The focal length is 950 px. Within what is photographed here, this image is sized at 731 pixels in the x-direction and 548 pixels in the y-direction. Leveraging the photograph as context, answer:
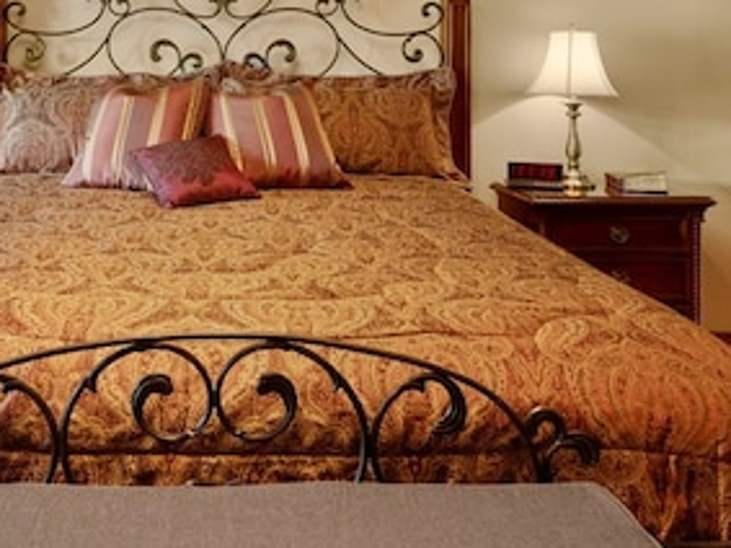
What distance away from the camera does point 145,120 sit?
285 centimetres

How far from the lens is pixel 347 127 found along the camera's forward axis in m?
3.21

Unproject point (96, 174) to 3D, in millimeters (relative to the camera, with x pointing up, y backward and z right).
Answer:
(295, -2739, -799)

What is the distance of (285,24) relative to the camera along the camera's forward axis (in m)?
3.77

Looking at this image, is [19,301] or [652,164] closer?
[19,301]

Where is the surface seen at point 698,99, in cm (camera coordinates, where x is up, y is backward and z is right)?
(72, -407, 133)

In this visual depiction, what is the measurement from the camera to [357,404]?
123cm

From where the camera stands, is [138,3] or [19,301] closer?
[19,301]

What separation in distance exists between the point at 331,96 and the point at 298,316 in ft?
6.45

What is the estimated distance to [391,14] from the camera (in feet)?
12.5

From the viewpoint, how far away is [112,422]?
120cm

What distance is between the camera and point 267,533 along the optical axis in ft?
3.36

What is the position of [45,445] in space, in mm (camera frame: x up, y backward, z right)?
(-221, -1198, -412)

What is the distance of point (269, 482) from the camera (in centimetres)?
125

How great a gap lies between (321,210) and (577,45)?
1631 millimetres

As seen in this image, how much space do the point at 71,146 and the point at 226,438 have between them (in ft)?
6.86

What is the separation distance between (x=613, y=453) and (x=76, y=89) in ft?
8.05

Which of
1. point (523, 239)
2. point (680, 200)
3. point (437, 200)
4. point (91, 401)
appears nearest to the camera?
point (91, 401)

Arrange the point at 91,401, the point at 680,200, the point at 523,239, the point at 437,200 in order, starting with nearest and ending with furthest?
1. the point at 91,401
2. the point at 523,239
3. the point at 437,200
4. the point at 680,200

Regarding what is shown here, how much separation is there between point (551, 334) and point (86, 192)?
1672 mm

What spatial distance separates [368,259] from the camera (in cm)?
183

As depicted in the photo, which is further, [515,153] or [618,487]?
[515,153]

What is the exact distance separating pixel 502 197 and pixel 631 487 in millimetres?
2566
